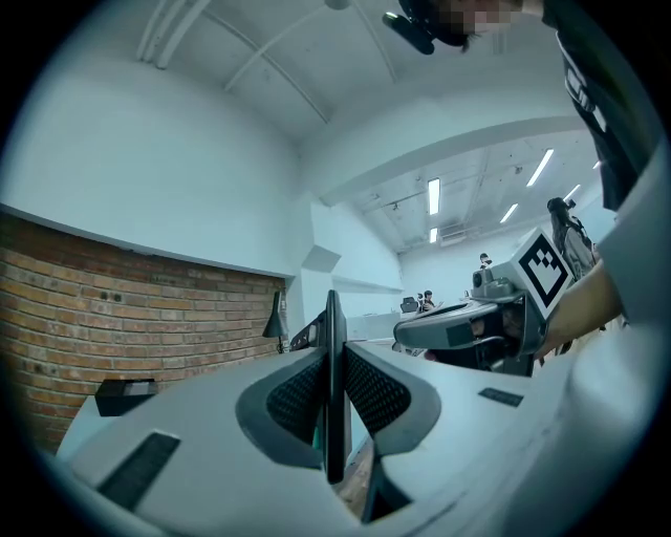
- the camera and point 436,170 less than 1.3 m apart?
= No.
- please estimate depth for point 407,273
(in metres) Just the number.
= 5.12
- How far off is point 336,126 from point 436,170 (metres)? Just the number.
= 2.10
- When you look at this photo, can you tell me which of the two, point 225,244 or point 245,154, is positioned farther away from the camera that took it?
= point 245,154
